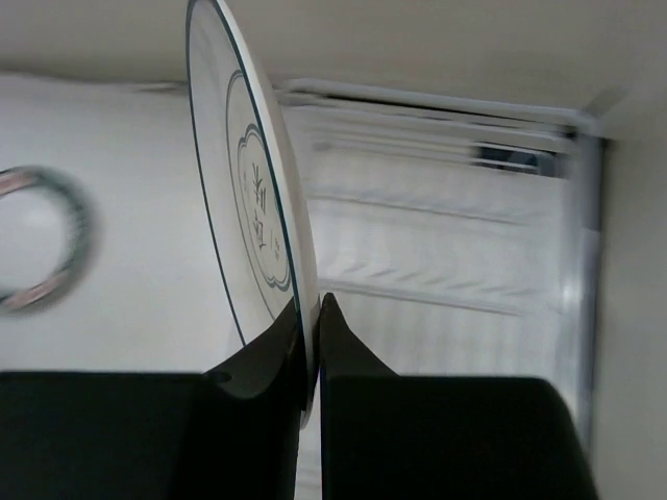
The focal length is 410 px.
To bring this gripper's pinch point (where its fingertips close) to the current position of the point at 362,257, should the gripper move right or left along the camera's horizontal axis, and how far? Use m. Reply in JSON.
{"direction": "right", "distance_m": 0.040}

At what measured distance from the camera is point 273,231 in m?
0.17

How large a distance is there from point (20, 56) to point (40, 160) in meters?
0.17

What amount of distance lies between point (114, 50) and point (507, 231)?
0.56 metres

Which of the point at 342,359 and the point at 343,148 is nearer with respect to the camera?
the point at 342,359

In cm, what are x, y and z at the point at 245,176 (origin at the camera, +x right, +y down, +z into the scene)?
(-4.2, -3.8, 19.5)

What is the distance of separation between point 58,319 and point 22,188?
0.19m

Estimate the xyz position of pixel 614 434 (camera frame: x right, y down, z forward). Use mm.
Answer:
(307, 196, 442)

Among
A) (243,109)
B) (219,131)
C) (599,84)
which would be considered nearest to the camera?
(243,109)

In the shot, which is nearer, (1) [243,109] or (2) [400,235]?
(1) [243,109]

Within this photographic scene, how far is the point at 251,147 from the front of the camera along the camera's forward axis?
0.17 m

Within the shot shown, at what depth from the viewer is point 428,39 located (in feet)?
1.36

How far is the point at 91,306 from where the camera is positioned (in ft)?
1.67

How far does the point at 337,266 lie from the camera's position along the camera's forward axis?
494 millimetres

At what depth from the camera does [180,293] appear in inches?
19.83

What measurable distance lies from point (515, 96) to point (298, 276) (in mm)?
468

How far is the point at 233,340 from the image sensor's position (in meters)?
0.49

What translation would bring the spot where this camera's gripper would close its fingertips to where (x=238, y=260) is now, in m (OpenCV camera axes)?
(-0.049, -0.014, 0.088)

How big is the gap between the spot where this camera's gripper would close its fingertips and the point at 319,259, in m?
0.35

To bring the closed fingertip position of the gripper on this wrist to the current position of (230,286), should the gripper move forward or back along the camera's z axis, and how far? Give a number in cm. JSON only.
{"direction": "forward", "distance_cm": 10.1}

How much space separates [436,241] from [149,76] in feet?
1.50

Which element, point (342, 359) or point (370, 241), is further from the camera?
point (370, 241)

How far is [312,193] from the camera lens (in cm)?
51.5

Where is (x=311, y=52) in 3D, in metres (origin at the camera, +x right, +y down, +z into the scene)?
(-0.026, -0.236, 0.471)

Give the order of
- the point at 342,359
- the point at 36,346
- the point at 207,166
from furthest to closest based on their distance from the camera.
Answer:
the point at 36,346, the point at 207,166, the point at 342,359

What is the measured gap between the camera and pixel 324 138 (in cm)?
52.9

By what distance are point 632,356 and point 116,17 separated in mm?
707
